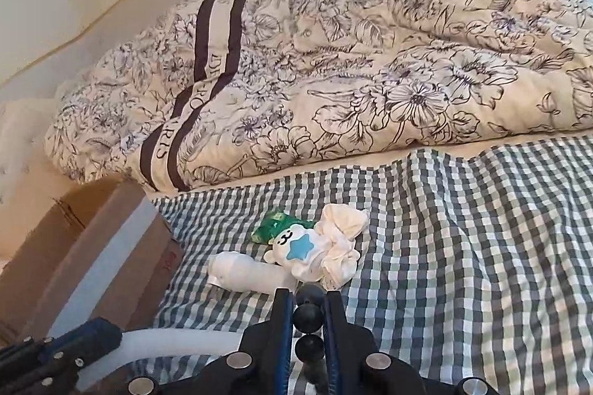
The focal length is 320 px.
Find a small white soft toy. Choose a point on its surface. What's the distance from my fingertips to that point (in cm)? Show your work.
Where the fingertips would meet: pixel (309, 304), depth ≈ 12.9 cm
Small white soft toy: pixel (322, 256), depth ≈ 29.7 cm
Forward = object depth - fingertip depth = 29.7 - 12.9 = 16.8 cm
Right of the fingertips ≈ 1.4 cm
Down from the fingertips ≈ 0.0 cm
Straight-line distance = sqrt(forward^2 + right^2 + down^2) = sqrt(16.8^2 + 1.4^2 + 0.0^2) = 16.9 cm
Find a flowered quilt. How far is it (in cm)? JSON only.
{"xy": [486, 46], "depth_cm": 40.3}
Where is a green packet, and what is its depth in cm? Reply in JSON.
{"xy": [276, 220], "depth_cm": 36.9}
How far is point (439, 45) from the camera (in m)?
0.451
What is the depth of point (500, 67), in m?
0.352
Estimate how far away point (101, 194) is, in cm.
38.8
